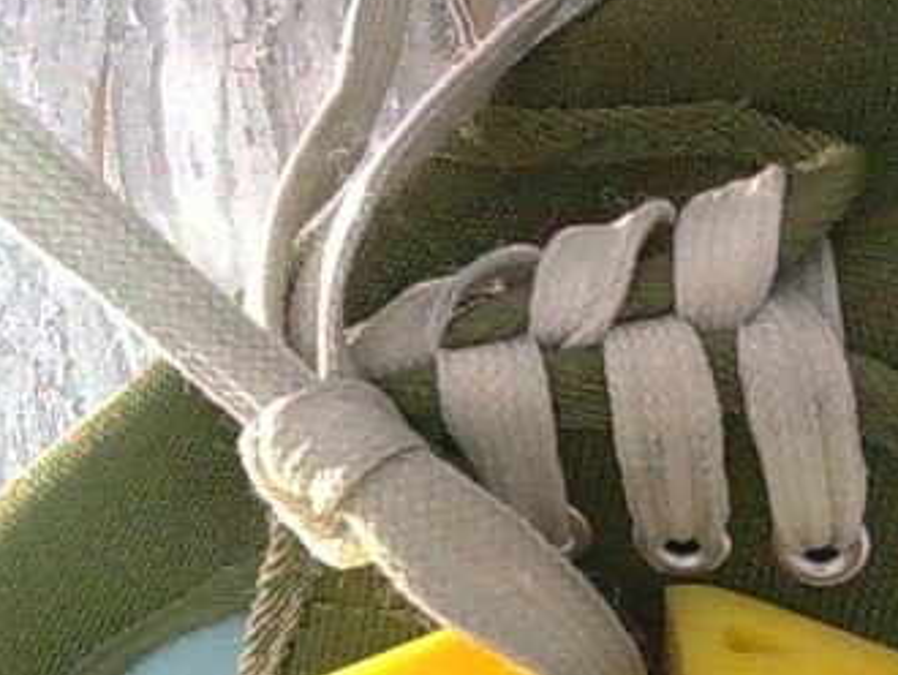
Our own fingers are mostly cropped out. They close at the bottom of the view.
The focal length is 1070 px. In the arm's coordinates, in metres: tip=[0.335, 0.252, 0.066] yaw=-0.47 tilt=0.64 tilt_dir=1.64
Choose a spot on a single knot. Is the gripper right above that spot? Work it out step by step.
Single knot: at (327, 464)
Where the gripper would land: (619, 643)
Error right in the image ≈ -0.014 m
Error up in the image ≈ 0.017 m
Image right, in the arm's axes = (cos(yaw), sin(yaw)) = (cos(-0.47), sin(-0.47)) = (0.892, -0.453)
Image up, in the arm's axes = (-sin(yaw), cos(yaw)) = (0.453, 0.892)
Move = error right × image right + error up × image up = -0.014 × (0.892, -0.453) + 0.017 × (0.453, 0.892) = (-0.005, 0.022) m
Goal = tip + move = (0.335, 0.252) + (-0.005, 0.022) = (0.330, 0.274) m
Distance to move = √((-0.005)² + 0.022²) = 0.023 m
Lined up (within 0.02 m)? 0.023 ≥ 0.02, so no
